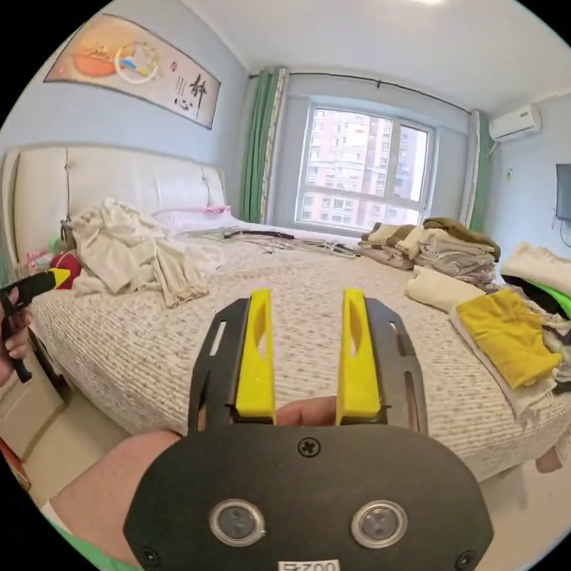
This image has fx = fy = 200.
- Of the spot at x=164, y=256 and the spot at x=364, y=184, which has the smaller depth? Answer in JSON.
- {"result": "spot at x=164, y=256"}
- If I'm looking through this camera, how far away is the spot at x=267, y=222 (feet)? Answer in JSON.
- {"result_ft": 8.9}
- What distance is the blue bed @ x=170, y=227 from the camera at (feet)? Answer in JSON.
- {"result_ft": null}
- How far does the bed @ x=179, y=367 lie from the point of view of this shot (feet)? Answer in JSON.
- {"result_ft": 1.0}
